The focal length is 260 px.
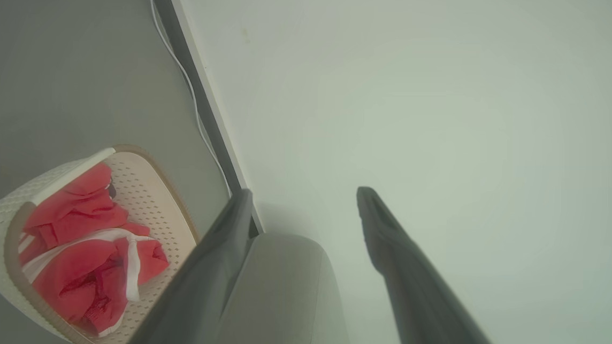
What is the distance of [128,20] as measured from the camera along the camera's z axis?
0.573 m

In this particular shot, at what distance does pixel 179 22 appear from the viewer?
26.17 inches

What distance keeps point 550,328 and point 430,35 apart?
1.203m

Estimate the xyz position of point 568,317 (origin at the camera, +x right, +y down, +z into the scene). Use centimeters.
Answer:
(97.5, 54.1, 88.9)

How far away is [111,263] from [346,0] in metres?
0.689

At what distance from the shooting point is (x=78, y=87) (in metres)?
0.462

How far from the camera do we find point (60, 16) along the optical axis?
1.434 feet

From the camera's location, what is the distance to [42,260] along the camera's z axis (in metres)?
0.336

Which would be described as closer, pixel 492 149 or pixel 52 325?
pixel 52 325

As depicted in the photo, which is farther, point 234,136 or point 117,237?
point 234,136

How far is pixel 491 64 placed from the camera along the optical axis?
22.80 inches

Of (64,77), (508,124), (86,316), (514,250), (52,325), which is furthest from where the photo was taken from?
(514,250)

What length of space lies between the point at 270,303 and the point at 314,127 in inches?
18.99

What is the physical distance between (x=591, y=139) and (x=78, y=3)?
1.154 metres

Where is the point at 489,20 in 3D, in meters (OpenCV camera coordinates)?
(0.391, -0.325, 0.537)

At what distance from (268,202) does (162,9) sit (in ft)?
2.115

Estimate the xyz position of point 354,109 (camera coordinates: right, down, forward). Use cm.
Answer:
(13.1, -17.0, 70.7)

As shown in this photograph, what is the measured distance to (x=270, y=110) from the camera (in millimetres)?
760

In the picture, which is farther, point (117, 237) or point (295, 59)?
point (295, 59)

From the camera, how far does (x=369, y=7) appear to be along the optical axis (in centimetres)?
57.8

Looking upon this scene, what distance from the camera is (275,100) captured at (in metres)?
0.740

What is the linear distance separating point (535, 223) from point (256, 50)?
0.940 meters

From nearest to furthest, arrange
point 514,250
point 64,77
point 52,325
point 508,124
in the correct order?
point 52,325 → point 64,77 → point 508,124 → point 514,250
